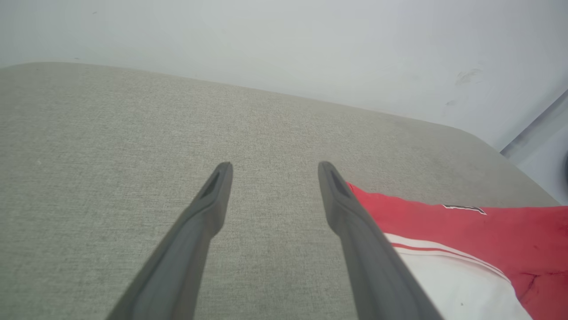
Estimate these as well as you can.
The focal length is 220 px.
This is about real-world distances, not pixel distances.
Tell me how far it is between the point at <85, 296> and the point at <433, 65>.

86 centimeters

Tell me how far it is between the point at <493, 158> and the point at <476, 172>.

17 centimeters

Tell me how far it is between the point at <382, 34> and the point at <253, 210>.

59 centimeters

